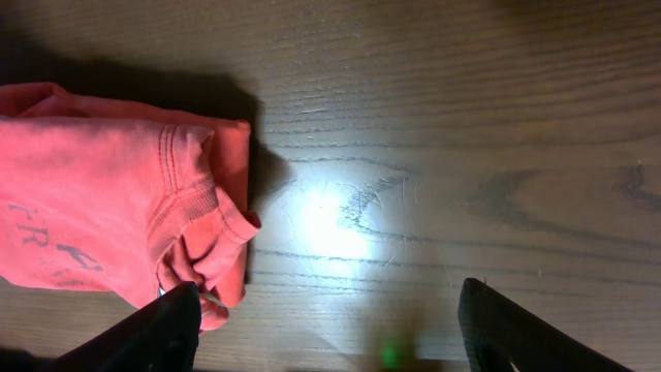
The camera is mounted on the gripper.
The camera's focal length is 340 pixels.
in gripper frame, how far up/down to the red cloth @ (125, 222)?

0.037 m down.

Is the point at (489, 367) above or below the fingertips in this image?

Below.

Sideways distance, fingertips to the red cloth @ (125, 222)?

0.127 m left.

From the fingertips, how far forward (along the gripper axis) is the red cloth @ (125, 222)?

0.107 m.

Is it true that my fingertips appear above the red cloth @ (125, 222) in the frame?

No.

